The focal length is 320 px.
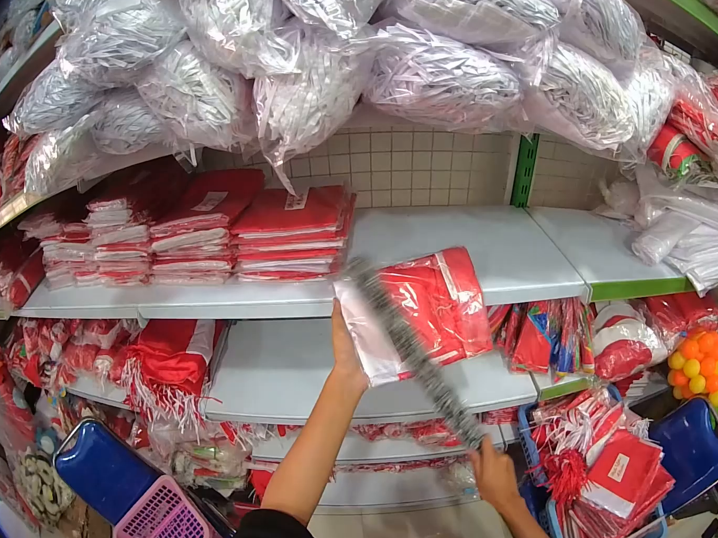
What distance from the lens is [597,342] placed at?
0.664 meters

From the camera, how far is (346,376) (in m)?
0.417

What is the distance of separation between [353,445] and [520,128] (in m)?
1.057

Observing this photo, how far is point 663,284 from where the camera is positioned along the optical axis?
1.629 feet

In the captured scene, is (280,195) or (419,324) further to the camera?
(280,195)

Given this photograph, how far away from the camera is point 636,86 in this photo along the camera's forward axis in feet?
0.694

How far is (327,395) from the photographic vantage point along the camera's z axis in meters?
0.408

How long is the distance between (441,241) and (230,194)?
0.462 meters

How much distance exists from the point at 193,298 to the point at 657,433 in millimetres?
1342

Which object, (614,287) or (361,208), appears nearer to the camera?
(614,287)

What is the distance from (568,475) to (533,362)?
323 millimetres

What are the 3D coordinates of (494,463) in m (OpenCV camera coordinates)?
(0.192, 0.302, 0.396)

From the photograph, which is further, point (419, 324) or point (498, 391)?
point (498, 391)

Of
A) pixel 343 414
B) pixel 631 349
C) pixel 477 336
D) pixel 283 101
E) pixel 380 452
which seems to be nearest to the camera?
pixel 283 101

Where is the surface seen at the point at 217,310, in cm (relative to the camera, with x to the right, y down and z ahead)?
(-27.6, 7.7, 57.6)

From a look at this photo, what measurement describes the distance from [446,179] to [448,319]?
424 millimetres

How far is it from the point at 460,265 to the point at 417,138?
0.372 m

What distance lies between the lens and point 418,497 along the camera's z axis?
1046mm

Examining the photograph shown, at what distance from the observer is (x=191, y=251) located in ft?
1.767

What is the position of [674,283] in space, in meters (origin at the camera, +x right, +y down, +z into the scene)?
(0.744, 0.033, 0.491)

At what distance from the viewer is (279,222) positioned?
54.0 centimetres

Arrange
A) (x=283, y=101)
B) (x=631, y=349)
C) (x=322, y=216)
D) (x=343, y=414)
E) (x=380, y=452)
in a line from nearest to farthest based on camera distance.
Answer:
(x=283, y=101), (x=343, y=414), (x=322, y=216), (x=631, y=349), (x=380, y=452)

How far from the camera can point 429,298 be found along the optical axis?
0.498 metres
